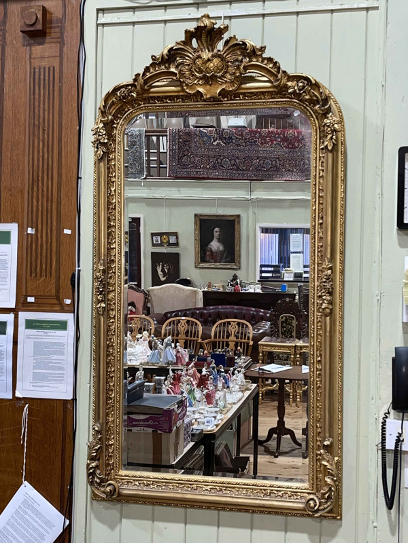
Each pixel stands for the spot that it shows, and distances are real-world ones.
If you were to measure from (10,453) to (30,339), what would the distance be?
1.43 feet

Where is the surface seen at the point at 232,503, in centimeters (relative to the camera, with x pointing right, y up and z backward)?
(9, -78, -194)

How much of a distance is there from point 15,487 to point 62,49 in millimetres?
1632

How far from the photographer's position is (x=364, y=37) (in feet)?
6.22

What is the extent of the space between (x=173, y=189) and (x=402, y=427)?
3.52 ft

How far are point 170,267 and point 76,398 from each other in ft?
1.97

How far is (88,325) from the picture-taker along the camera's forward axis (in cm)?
210

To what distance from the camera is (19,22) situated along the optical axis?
7.07 ft

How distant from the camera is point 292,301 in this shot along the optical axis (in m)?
1.93

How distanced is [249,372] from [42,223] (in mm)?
933

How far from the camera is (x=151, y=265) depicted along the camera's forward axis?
201 centimetres

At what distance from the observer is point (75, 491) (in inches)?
82.8

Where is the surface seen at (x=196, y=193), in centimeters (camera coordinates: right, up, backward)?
(-2, 27, -196)

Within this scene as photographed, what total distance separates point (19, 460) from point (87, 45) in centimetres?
155

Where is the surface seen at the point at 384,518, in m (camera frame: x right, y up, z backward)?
(0.58, -0.79, -1.85)

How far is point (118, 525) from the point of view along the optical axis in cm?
207

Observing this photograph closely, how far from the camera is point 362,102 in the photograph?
1.90m

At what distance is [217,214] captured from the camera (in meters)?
1.95
